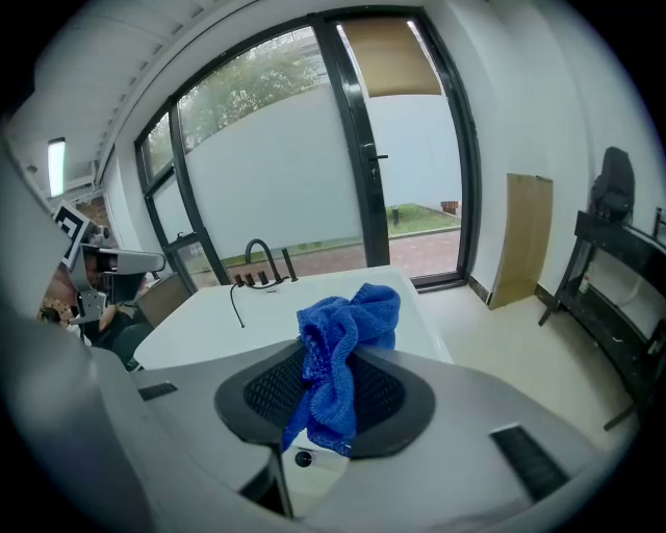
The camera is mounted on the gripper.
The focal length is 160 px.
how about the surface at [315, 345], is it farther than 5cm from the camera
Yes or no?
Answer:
Yes
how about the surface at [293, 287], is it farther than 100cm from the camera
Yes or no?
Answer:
No
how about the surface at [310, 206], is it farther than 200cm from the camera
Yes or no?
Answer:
No
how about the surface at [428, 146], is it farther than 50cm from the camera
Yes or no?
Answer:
Yes
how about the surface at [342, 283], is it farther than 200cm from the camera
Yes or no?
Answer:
No
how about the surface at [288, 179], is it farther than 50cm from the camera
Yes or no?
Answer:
Yes
